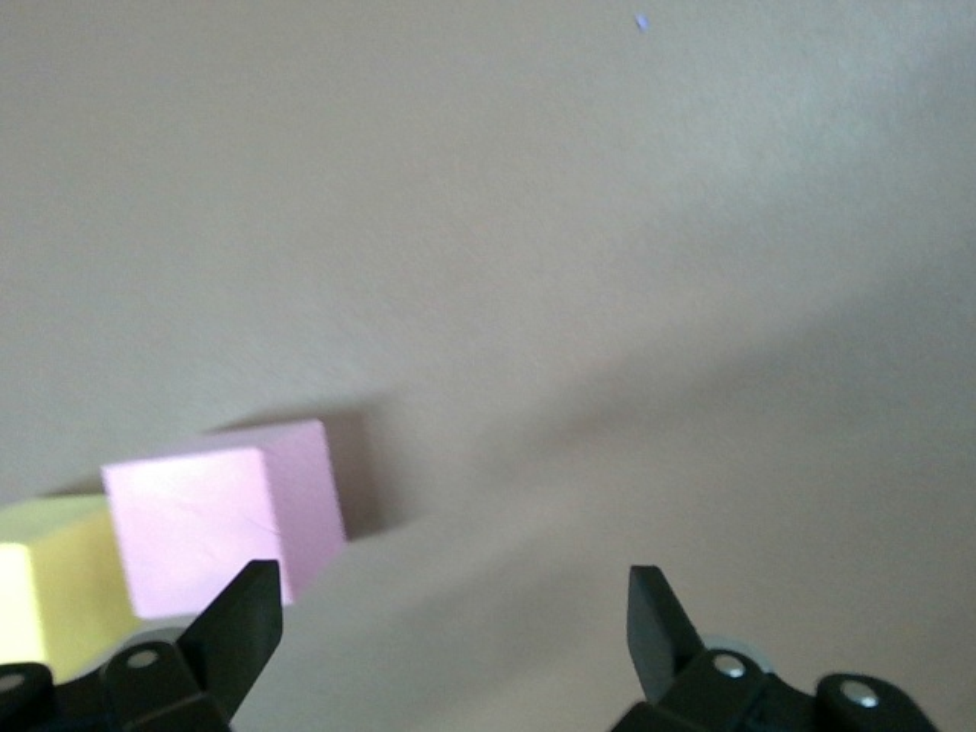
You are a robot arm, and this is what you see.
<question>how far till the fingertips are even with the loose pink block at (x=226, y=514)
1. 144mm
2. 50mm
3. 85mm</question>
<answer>2. 50mm</answer>
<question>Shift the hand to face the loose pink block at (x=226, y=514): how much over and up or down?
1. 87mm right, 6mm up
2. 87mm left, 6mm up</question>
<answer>2. 87mm left, 6mm up</answer>
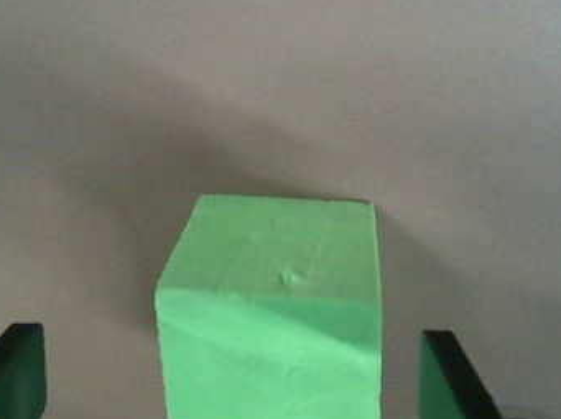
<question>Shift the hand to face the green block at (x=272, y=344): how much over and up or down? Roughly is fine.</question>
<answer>10mm right, 3mm up</answer>
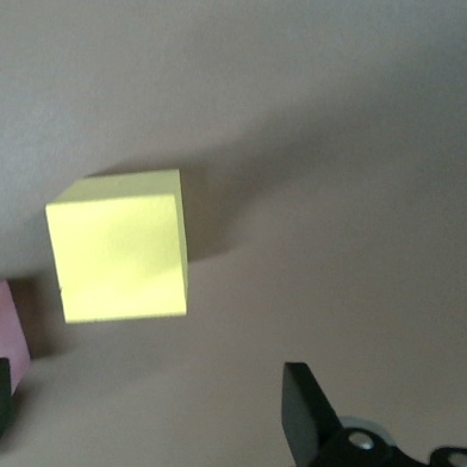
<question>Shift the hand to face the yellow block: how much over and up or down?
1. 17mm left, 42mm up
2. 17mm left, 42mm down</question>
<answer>1. 17mm left, 42mm up</answer>
